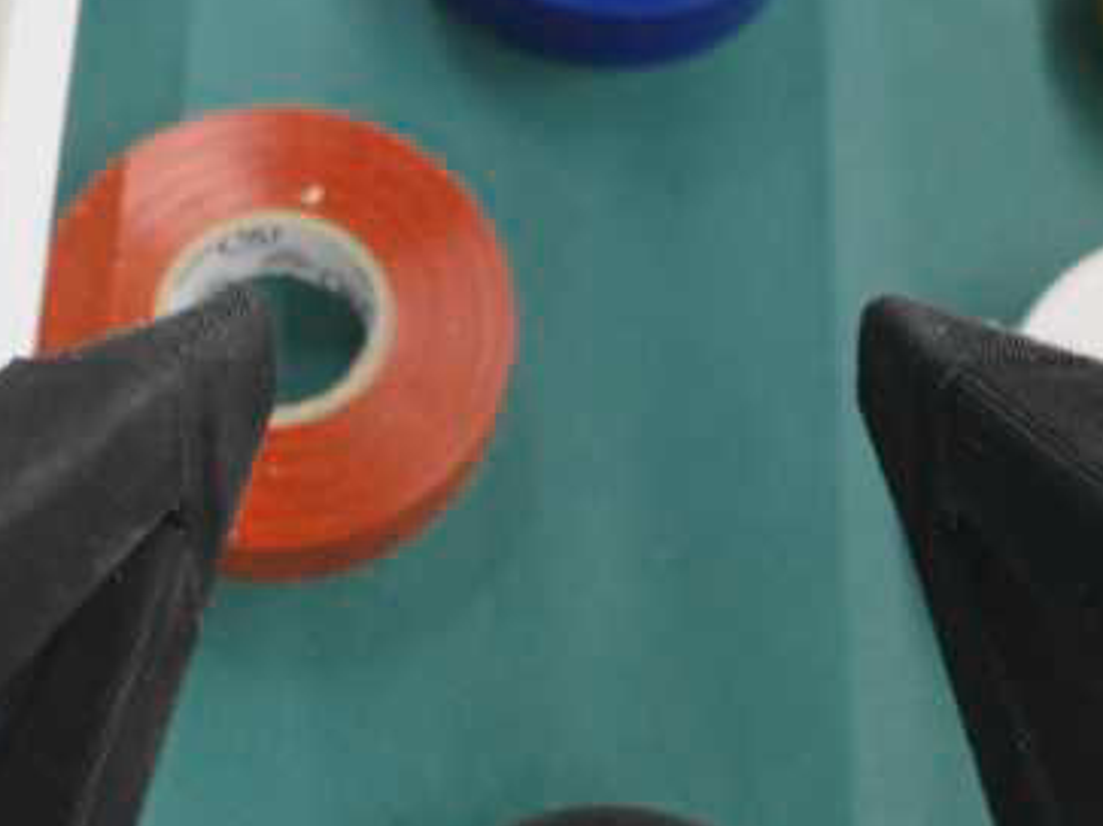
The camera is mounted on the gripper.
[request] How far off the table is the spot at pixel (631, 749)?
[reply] 0 mm
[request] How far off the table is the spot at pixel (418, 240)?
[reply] 19 mm
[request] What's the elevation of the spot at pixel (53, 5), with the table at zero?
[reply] 43 mm
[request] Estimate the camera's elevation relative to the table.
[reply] 295 mm
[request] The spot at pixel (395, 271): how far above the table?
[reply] 19 mm
